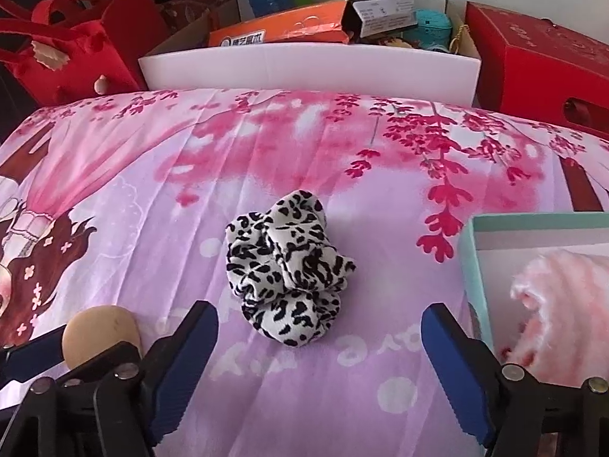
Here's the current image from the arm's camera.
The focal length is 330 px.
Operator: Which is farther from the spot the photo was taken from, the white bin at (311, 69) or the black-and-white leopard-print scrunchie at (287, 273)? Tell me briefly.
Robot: The white bin, it's more distant.
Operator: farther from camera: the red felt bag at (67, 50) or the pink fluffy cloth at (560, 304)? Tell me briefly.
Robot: Looks like the red felt bag.
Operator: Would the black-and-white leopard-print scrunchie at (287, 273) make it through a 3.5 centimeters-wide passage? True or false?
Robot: false
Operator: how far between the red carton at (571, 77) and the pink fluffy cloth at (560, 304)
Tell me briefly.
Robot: 34.7 centimeters
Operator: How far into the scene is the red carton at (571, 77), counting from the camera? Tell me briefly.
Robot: 27.5 centimeters or so.
